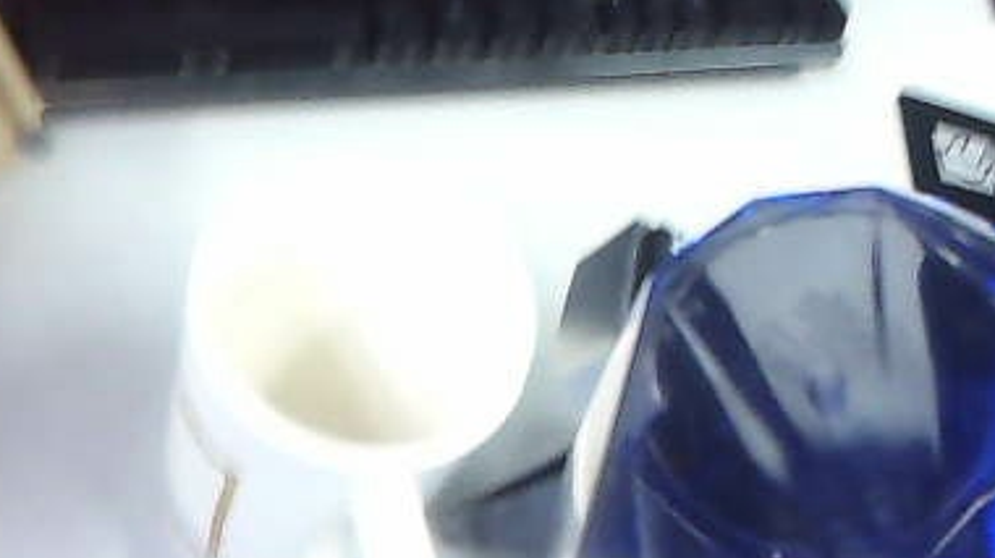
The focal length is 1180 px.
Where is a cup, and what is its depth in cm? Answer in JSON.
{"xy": [360, 326], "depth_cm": 31.6}
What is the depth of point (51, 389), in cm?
36.8
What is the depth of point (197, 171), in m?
0.431
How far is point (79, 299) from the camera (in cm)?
38.7
